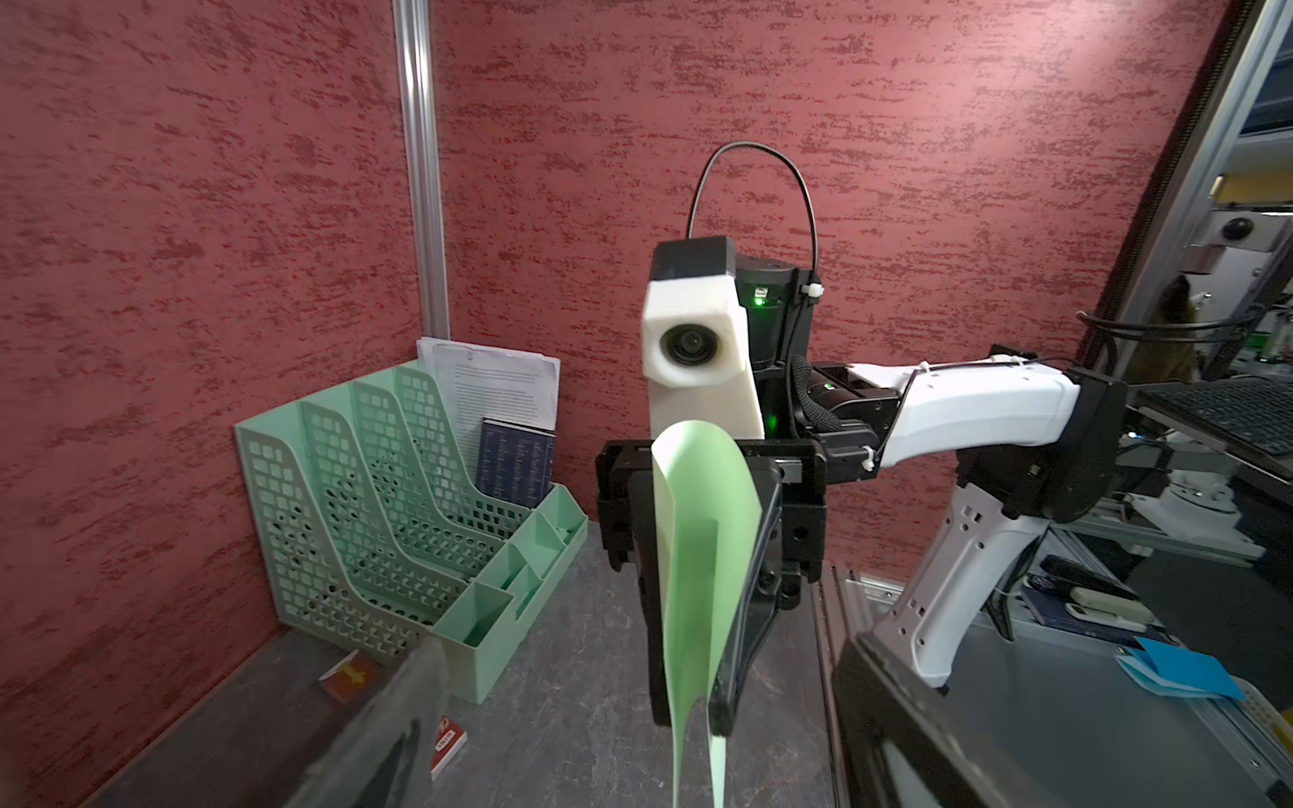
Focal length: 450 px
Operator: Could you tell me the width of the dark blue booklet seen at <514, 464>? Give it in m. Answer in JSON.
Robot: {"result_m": 0.13}
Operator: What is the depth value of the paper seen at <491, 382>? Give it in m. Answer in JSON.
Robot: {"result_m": 0.78}
